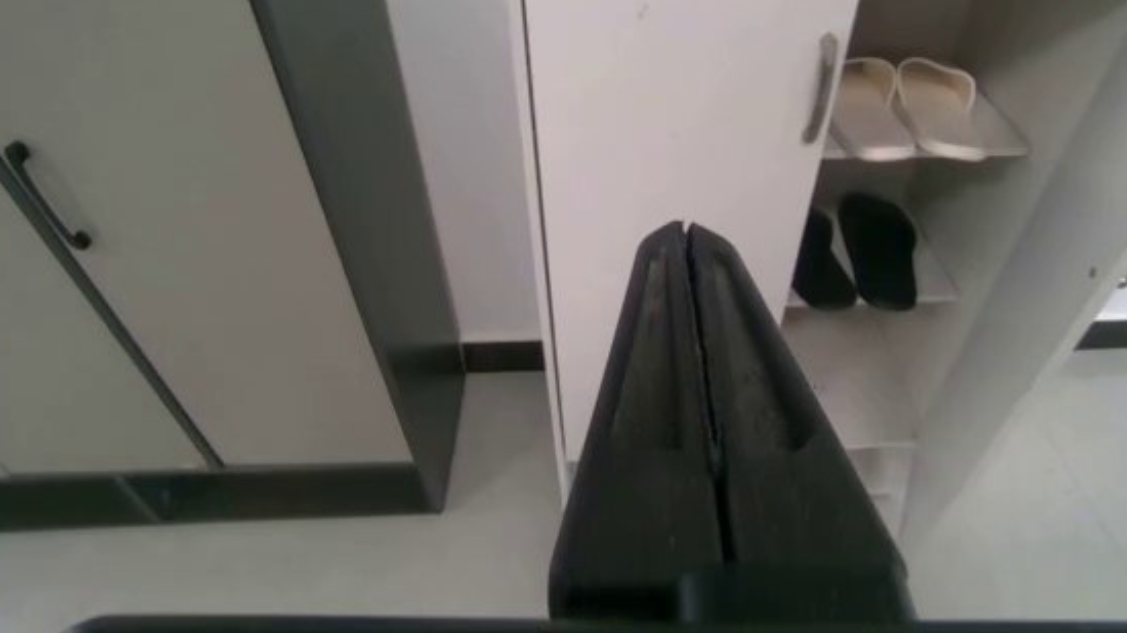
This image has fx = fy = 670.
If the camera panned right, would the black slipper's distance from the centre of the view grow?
no
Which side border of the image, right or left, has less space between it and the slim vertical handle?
right
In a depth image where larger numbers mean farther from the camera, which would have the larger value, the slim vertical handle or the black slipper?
the black slipper
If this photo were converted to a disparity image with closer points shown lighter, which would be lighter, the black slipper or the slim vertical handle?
the slim vertical handle
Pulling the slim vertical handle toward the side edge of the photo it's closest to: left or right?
right
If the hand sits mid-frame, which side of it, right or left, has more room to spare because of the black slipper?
left
